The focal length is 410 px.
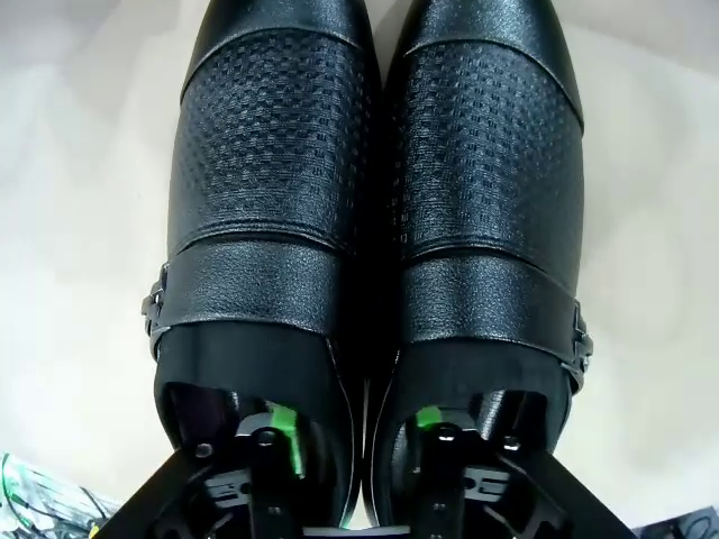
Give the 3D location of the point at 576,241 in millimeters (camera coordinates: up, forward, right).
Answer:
(12, 126, 75)

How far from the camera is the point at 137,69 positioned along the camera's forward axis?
0.540 feet

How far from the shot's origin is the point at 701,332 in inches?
7.50

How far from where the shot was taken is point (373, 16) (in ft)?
0.506

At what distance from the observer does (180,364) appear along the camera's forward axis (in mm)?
96

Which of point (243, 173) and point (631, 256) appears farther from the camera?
point (631, 256)

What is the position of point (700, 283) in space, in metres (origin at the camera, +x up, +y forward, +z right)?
(-0.005, 0.182, 0.204)

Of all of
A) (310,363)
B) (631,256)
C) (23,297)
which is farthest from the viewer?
(23,297)

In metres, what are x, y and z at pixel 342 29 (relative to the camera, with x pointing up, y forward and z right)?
(0.083, 0.120, -0.006)

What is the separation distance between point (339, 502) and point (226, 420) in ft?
0.132

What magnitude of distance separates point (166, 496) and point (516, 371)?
0.093 metres

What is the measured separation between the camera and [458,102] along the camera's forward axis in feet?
0.375

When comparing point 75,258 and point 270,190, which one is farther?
point 75,258

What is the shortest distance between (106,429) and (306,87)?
251mm

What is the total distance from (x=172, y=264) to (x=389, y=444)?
7.9cm

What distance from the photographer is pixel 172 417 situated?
0.103 meters

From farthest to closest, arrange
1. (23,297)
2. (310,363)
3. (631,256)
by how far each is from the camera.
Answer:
(23,297) > (631,256) > (310,363)

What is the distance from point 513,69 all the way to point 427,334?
9.0cm

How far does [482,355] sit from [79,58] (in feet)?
0.784

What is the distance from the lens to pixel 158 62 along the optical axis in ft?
0.537

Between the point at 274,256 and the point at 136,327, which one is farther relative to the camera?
the point at 136,327

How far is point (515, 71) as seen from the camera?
0.115 metres

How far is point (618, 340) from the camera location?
194 mm
